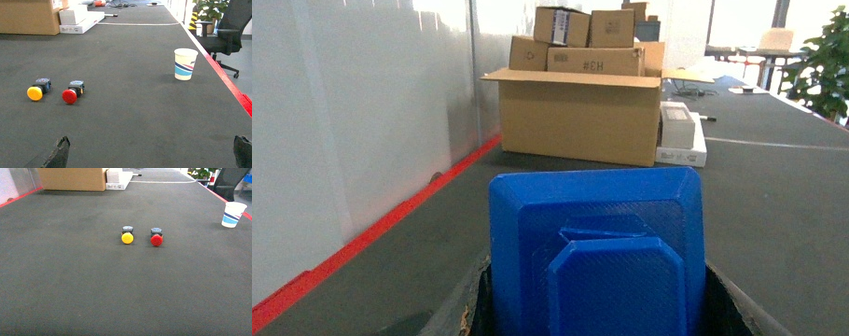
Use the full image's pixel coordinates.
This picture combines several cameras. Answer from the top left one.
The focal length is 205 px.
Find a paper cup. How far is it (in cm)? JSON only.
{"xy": [185, 64], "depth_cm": 65.6}
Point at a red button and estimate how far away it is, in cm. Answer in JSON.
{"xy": [70, 95], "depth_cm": 52.7}
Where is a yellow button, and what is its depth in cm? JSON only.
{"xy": [35, 93], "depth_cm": 54.3}
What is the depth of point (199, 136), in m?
0.441
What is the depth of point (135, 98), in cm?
57.7
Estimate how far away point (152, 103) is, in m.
0.559
